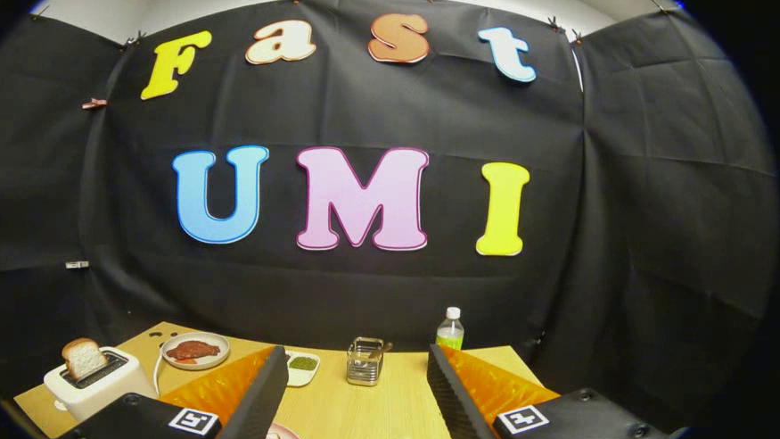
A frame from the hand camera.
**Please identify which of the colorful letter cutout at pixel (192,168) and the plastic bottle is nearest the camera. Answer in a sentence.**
That's the plastic bottle.

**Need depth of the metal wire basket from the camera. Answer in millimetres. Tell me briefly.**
Roughly 625 millimeters from the viewpoint.

